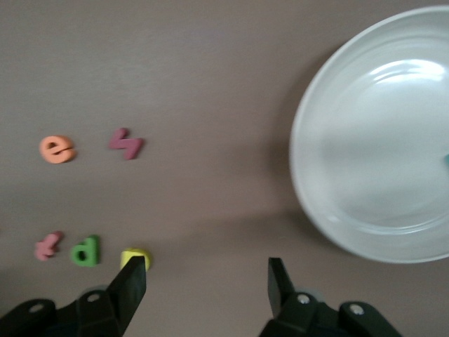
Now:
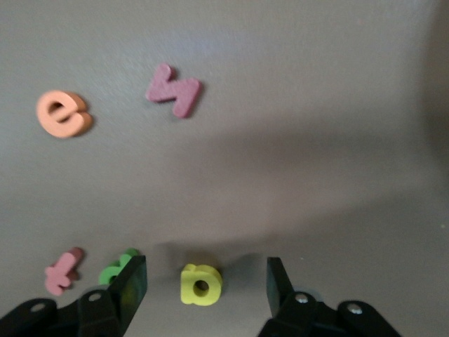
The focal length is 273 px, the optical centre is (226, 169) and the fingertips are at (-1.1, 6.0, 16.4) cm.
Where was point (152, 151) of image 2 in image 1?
[110, 176]
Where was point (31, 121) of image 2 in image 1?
[35, 151]
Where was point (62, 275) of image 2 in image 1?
[47, 248]
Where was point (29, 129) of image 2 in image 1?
[33, 155]
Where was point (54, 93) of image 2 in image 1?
[52, 137]
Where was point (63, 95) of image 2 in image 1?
[58, 138]
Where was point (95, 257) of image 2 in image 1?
[69, 238]
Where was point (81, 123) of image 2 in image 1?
[67, 156]
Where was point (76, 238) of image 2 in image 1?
[58, 225]
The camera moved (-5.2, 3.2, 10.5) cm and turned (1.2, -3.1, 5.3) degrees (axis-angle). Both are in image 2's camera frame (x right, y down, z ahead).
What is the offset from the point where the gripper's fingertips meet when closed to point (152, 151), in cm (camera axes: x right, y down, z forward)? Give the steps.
Match in image 1: (110, 176)
Lens distortion: small
Without the rotation = (110, 176) rotated by (-1.2, 3.1, -5.3) degrees = (128, 191)
Parallax in y = 191 - 151 = 40 px
Pixels from centre = 191 - 169 = 22 px
Depth = (focal length · move down - pixels from centre · move ahead) / parallax = (273 · 3.2 - 22 · 10.5) / 40 = (873.6 - 231) / 40 = 642.6 / 40 = 16.1 cm
Right of the camera = (x - centre x) · depth / focal length = (152 - 226) · 16.1 / 273 = -4.4 cm
Down from the camera = (y - centre y) · depth / focal length = (151 - 169) · 16.1 / 273 = -1.1 cm
From the fingertips = (right, down, depth) - fingertips = (-4.4, -1.1, 16.1) - (-1.1, 6.0, 16.4) = (-3.3, -7.1, -0.3) cm
Between the fingers? no
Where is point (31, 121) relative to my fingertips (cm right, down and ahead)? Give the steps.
Match in image 1: (35, 151)
Lens distortion: small
Without the rotation = (35, 151) rotated by (-1.2, 3.1, -5.3) degrees = (56, 174)
Parallax in y = 174 - 121 = 53 px
Pixels from centre = 174 - 169 = 5 px
Depth = (focal length · move down - pixels from centre · move ahead) / parallax = (273 · 3.2 - 5 · 10.5) / 53 = (873.6 - 52.5) / 53 = 821.1 / 53 = 15.5 cm
Right of the camera = (x - centre x) · depth / focal length = (31 - 226) · 15.5 / 273 = -11.1 cm
Down from the camera = (y - centre y) · depth / focal length = (121 - 169) · 15.5 / 273 = -2.7 cm
From the fingertips = (right, down, depth) - fingertips = (-11.1, -2.7, 15.5) - (-1.1, 6.0, 16.4) = (-10.0, -8.7, -0.9) cm
Between the fingers? no
